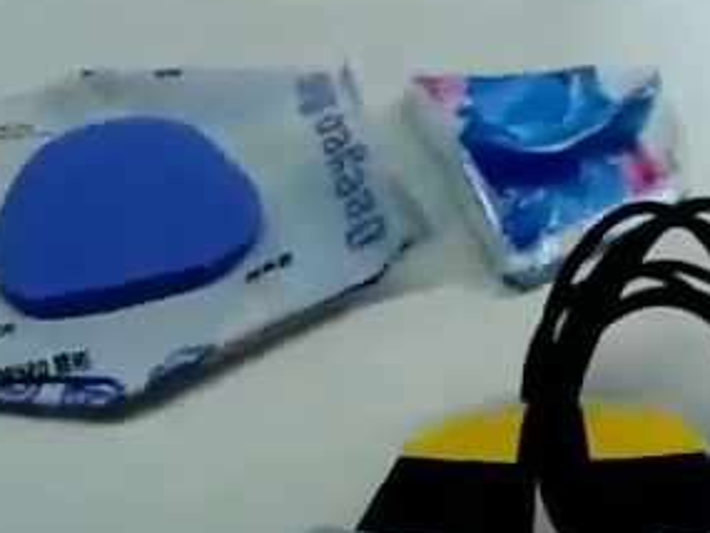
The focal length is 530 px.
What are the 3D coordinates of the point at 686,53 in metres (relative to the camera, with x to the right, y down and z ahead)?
(0.261, -0.171, 0.339)

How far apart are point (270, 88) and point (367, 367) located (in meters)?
0.124

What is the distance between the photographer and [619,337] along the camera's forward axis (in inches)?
7.95

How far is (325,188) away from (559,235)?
0.101 metres

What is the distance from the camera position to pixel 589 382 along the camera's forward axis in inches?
7.48

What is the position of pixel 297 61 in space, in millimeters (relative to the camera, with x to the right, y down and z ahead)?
(-33, -99, 251)

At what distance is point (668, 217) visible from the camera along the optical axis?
0.138 meters

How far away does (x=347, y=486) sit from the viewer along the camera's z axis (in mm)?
162

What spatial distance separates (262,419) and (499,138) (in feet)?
0.456

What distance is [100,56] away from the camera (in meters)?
0.231

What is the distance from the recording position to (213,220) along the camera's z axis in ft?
0.616

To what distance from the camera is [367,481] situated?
0.164 meters

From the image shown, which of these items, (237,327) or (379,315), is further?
(379,315)

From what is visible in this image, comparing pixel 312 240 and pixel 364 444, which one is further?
pixel 312 240

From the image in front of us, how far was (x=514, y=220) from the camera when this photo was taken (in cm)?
21.3

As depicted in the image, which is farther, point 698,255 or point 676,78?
point 676,78

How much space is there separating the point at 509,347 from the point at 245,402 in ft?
0.325

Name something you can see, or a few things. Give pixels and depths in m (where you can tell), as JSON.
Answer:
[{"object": "wipes pack", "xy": [110, 227], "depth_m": 0.177}, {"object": "blue pouch", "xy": [546, 145], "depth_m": 0.211}, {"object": "coiled black cable", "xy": [646, 315]}]
